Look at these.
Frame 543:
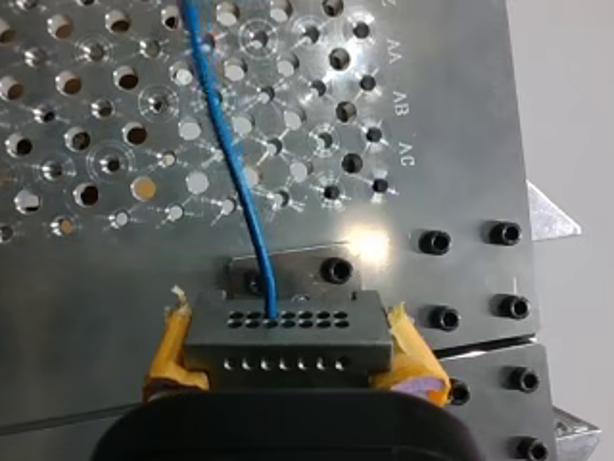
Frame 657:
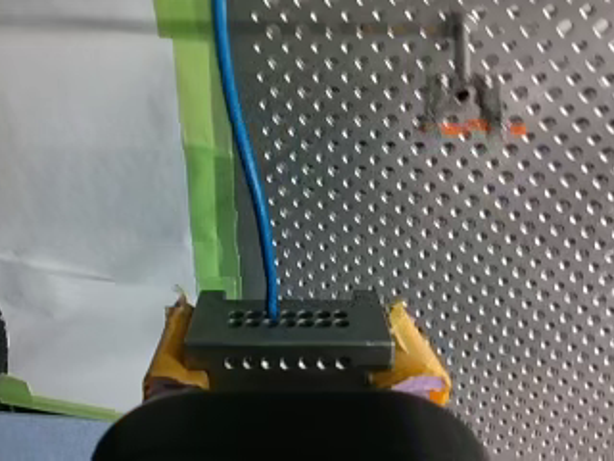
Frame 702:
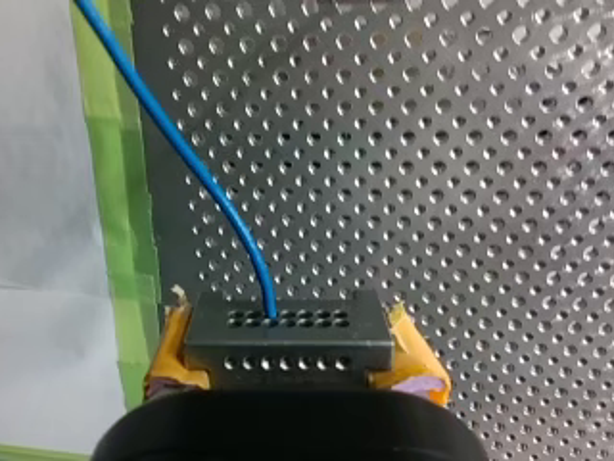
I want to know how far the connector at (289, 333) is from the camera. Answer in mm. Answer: Approximately 115 millimetres.
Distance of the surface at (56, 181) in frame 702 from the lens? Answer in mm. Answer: The depth is 428 millimetres.
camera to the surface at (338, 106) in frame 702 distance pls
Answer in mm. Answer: The depth is 372 millimetres.
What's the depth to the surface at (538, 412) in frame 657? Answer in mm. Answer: Close to 523 millimetres.
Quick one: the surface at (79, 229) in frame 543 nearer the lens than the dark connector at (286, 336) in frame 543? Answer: no
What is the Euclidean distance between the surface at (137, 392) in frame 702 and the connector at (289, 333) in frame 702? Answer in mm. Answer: Estimated: 442 millimetres.
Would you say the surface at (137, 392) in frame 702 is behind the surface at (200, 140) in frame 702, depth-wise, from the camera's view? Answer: yes
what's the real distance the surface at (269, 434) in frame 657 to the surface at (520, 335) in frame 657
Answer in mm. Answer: They're about 449 millimetres apart.
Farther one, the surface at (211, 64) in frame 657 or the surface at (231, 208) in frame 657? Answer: The surface at (231, 208) in frame 657 is further.
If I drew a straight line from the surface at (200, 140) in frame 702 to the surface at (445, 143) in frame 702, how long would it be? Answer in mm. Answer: Just about 163 millimetres.
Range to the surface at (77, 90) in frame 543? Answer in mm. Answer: 209 millimetres or so.
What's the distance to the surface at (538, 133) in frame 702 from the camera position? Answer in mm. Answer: Roughly 363 millimetres.
